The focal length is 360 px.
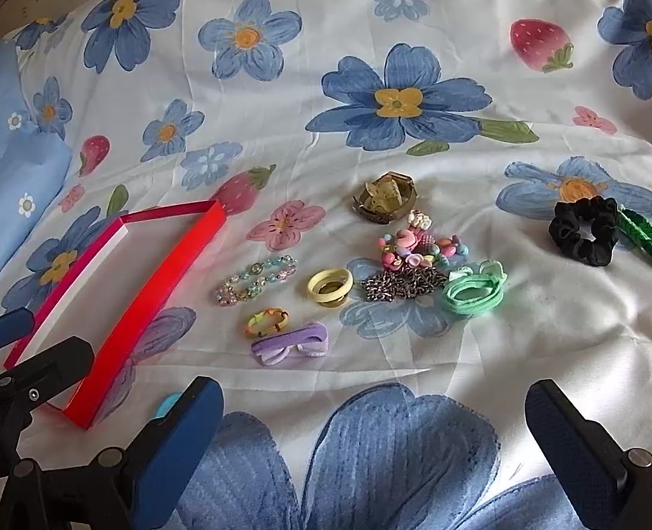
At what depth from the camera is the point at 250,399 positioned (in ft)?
0.668

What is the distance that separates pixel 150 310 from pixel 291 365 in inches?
6.38

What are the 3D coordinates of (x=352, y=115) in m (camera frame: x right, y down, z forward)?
(0.036, -0.229, 0.519)

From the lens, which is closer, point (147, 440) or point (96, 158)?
point (147, 440)

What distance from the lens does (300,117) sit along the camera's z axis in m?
0.547

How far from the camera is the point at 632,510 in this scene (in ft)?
0.123

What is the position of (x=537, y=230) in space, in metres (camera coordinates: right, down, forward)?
(0.169, -0.029, 0.254)

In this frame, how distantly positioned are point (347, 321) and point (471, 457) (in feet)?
0.415

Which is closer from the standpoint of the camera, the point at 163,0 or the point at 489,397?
the point at 489,397

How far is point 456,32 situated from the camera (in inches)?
18.74

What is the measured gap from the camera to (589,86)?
42.7cm

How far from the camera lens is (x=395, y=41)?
504 millimetres

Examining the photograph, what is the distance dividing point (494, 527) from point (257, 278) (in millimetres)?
256

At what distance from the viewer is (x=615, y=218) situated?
8.75 inches

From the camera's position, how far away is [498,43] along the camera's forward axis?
46.4 cm

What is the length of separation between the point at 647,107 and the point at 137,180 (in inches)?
34.78

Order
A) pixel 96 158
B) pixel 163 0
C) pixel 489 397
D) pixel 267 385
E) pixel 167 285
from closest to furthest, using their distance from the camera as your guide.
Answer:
pixel 489 397
pixel 267 385
pixel 167 285
pixel 163 0
pixel 96 158
